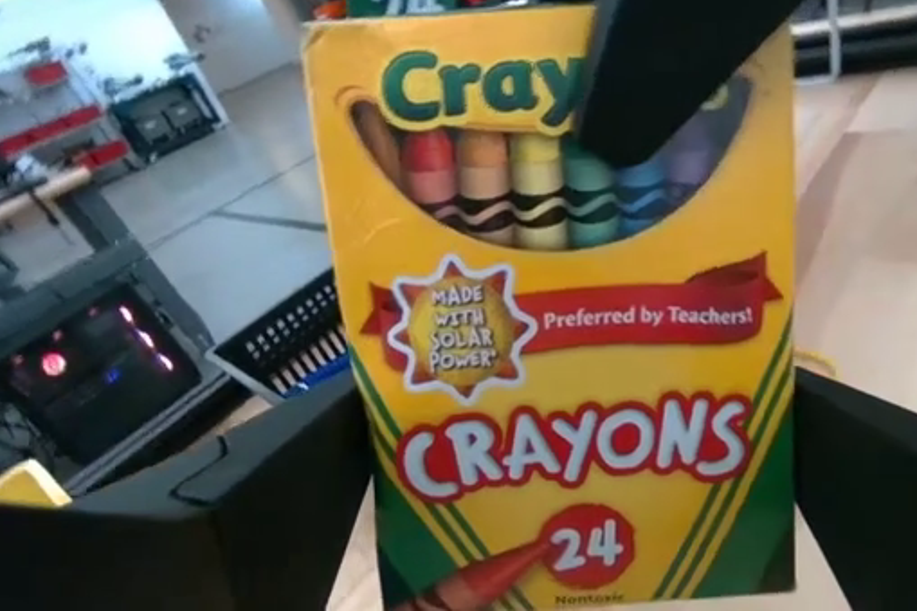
### side-to-side offset of the crayon box near (564, 287) from fingertips
(Unit: centimeters) Leave out the unit. Use signs: + is right.
-0.4

### Give me the fingertip distance to the black basket near (285, 352). (Unit: centimeters) Leave out the unit.
27.7

### End effector frame, image vertical: up or down toward the crayon box near (564, 287)?
up

